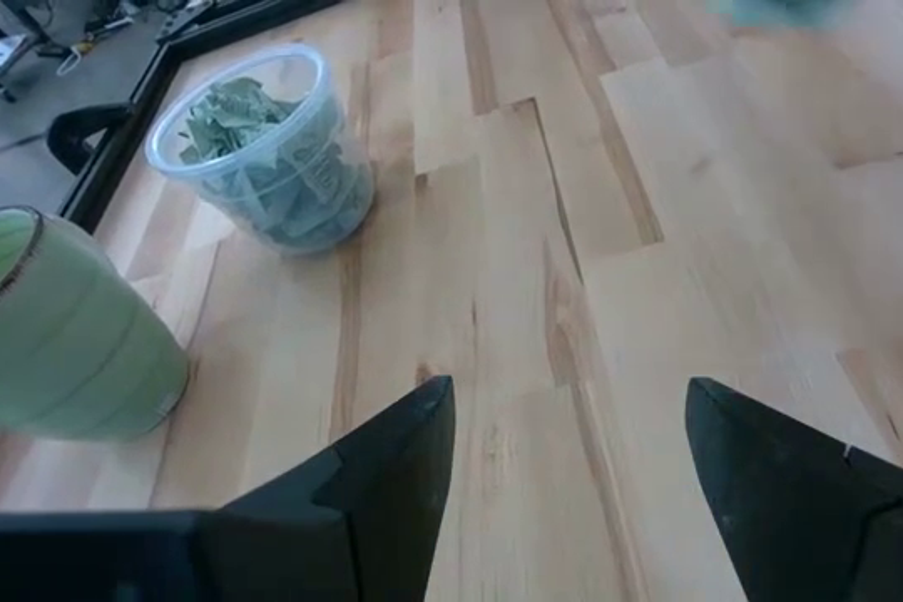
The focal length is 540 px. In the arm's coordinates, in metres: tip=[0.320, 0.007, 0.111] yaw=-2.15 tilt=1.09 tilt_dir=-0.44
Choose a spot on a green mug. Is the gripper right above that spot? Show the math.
Green mug: at (86, 360)
Spot straight below the gripper: (637, 557)
Offset right in the picture: about -0.222 m
Offset up in the picture: about 0.080 m
Picture right, in the arm's axes = (cos(yaw), sin(yaw)) = (cos(-2.15), sin(-2.15)) = (-0.547, -0.837)
Picture up, in the arm's axes = (-sin(yaw), cos(yaw)) = (0.837, -0.547)
Move = offset right * picture right + offset up * picture up = -0.222 * (-0.547, -0.837) + 0.080 * (0.837, -0.547) = (0.188, 0.142) m
Target = tip + move = (0.320, 0.007) + (0.188, 0.142) = (0.508, 0.149) m
Distance to move = sqrt(0.188^2 + 0.142^2) = 0.236 m
Lined up (within 0.02 m)? 0.236 >= 0.02, so no
